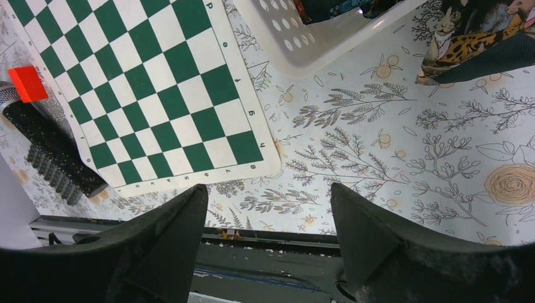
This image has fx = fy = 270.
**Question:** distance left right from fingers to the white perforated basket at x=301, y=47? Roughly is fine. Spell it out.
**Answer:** Right: two centimetres.

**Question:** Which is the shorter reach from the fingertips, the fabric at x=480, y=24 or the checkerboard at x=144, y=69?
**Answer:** The fabric.

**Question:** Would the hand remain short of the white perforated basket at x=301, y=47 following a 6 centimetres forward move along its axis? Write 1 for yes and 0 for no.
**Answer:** 1

